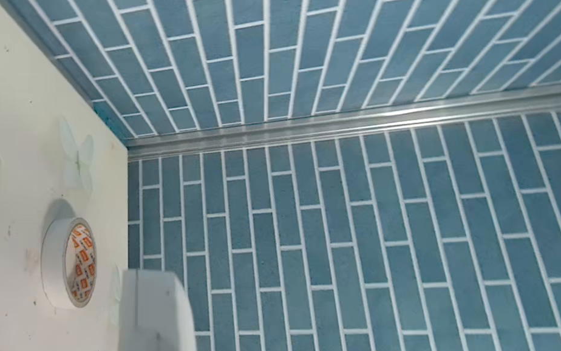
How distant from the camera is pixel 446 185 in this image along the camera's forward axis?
77.7 cm

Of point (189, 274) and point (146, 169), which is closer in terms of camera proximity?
point (189, 274)

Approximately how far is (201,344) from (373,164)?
412 mm

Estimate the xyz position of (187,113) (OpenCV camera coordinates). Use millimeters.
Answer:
(-165, -99, 694)

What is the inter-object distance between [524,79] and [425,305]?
0.359m

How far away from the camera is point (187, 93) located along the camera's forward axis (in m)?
0.626

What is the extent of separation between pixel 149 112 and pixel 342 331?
454 mm

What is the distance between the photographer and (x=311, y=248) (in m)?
0.742

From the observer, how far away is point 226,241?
0.739 meters

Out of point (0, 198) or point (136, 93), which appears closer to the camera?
point (0, 198)

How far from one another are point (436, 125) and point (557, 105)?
16.5 cm

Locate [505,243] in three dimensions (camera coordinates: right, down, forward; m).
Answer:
(0.319, 0.094, 0.756)

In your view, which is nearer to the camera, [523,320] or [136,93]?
[136,93]

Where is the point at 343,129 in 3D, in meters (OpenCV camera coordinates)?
(0.097, -0.076, 0.784)

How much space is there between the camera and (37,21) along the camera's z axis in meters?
0.407

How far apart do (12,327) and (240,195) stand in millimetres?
484

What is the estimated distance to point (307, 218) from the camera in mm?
755

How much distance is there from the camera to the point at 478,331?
72.0cm

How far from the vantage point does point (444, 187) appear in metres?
0.776

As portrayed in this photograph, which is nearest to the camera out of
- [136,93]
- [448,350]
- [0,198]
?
[0,198]

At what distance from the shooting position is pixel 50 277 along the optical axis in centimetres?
36.9

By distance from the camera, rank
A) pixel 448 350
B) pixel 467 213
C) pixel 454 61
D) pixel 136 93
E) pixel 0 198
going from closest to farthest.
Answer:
pixel 0 198 → pixel 136 93 → pixel 454 61 → pixel 448 350 → pixel 467 213

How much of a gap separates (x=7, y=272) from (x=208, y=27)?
335 mm
